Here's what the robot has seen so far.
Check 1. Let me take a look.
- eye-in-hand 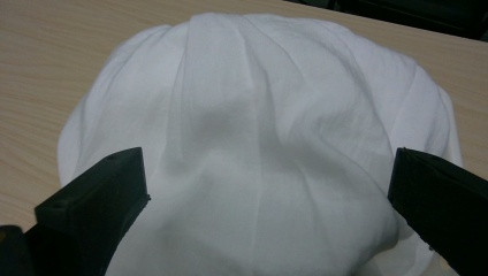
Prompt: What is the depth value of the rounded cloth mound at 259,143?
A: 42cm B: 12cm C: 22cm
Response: B

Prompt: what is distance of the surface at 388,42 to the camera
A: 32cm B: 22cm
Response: A

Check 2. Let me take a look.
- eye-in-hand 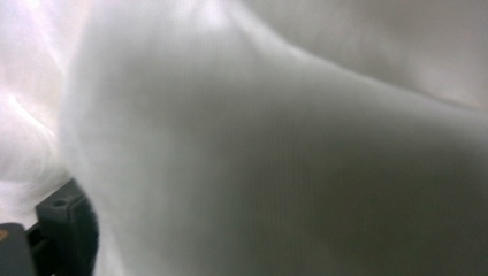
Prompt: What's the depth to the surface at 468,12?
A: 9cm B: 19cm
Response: A

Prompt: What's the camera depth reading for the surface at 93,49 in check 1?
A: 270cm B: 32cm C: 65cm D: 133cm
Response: B

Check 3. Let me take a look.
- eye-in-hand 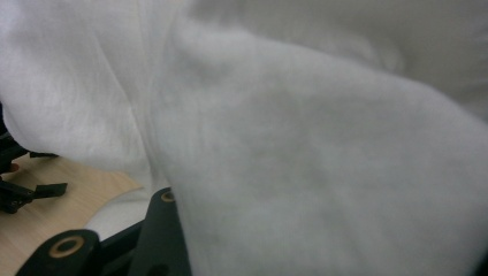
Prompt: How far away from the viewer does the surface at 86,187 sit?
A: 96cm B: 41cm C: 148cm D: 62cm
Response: B

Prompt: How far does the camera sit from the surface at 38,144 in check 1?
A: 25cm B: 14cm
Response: A

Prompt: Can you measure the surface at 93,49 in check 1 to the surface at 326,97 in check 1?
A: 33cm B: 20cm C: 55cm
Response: A

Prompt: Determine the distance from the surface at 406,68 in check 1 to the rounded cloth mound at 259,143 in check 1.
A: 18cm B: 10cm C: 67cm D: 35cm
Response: B

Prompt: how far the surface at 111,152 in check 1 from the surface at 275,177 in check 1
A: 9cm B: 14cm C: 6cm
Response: A

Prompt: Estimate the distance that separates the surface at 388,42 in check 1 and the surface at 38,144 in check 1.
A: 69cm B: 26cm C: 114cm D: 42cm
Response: D

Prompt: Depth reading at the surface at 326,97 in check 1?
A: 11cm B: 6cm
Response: A

